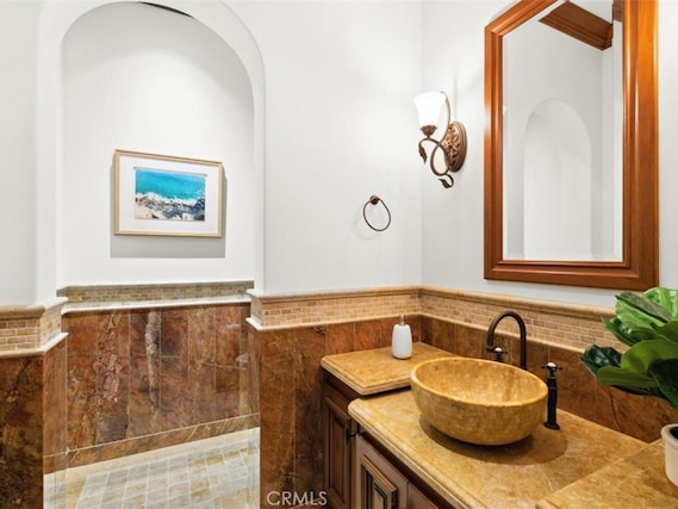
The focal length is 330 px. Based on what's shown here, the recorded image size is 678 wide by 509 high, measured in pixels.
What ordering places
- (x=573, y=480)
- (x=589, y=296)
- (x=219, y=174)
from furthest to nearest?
(x=219, y=174)
(x=589, y=296)
(x=573, y=480)

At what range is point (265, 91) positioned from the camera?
152 cm

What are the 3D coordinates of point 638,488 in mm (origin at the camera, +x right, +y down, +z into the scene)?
(637, 497, 692)

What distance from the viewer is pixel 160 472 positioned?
2.09 metres

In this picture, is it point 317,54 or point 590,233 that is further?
point 317,54

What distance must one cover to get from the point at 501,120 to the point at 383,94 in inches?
25.7

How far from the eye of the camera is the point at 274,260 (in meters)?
1.54

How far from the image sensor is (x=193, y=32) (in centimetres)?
257

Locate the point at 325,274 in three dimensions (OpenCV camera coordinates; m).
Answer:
(-0.06, 0.10, 1.66)

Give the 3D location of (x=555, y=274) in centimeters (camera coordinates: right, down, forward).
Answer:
(82, 8, 123)

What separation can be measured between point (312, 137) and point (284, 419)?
53.1 inches

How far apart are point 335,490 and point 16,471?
121 centimetres

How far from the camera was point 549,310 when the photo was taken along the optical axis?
1234 mm

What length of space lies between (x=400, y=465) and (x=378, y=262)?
0.99 metres

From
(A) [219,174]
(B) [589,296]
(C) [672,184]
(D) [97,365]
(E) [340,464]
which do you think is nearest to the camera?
(C) [672,184]

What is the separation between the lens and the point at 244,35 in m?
1.53

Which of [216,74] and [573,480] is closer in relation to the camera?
[573,480]

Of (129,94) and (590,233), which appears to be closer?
(590,233)

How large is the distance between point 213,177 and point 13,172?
1488 mm

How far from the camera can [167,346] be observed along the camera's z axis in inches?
92.0

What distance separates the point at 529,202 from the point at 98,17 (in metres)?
3.00

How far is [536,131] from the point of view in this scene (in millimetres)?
1360

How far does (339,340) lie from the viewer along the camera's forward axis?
1666 mm
